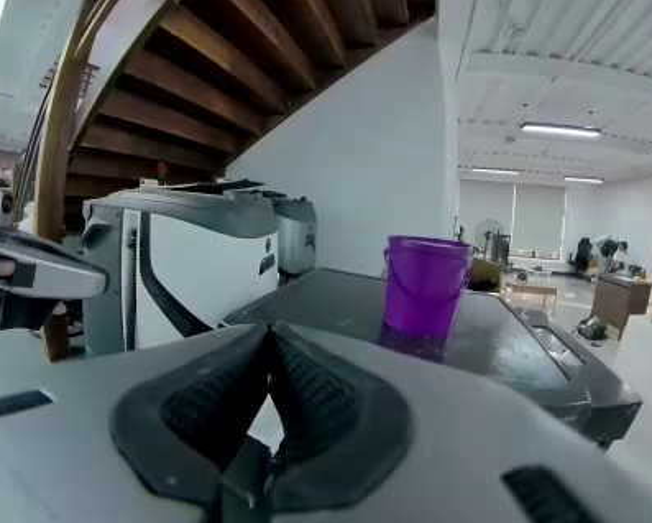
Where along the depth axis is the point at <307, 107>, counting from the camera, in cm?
It's 165.0 centimeters away.

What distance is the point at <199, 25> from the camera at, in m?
It's roughly 0.725 meters from the lens.

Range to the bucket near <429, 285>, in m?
The depth is 0.454 meters.

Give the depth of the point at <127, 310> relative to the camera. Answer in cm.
It's roughly 62.7 centimeters from the lens.

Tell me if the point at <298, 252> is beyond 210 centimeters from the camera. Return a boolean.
false

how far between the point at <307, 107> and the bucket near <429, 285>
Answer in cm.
It comes to 172.3 centimeters.

